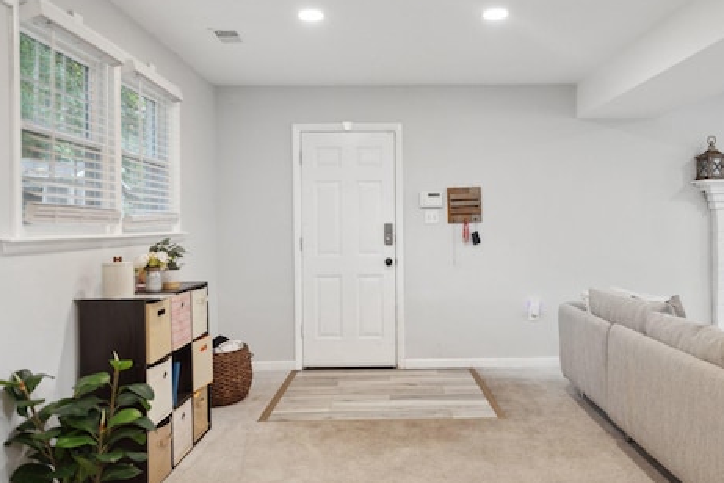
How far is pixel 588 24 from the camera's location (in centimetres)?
336

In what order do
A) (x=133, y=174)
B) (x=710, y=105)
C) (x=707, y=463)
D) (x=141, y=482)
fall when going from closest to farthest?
(x=707, y=463)
(x=141, y=482)
(x=133, y=174)
(x=710, y=105)

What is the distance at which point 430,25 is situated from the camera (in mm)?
3426

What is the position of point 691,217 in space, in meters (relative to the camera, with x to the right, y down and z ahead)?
(2.91, -0.21, 4.82)

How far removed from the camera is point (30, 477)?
86.3 inches

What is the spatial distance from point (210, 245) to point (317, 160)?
1145mm

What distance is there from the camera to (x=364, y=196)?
4924mm

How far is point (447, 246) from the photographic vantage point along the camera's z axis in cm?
490

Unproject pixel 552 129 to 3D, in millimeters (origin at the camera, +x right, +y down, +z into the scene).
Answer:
(1667, -979, 4843)

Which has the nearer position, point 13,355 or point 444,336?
point 13,355

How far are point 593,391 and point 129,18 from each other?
358 cm

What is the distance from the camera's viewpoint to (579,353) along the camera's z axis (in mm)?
3740

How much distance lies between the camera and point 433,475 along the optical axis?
280 cm

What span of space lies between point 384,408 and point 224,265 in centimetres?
196

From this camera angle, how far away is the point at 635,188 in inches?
190

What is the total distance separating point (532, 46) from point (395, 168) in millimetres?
1567

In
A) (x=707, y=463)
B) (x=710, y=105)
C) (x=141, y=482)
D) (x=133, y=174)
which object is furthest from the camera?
(x=710, y=105)

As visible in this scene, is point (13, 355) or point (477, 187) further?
point (477, 187)

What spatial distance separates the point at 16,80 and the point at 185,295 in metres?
1.36

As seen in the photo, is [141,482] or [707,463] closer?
[707,463]

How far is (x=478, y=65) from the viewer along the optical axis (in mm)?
4248

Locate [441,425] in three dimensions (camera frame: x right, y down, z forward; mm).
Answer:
(494, 1140, 3483)

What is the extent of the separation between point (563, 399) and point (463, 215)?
1728mm
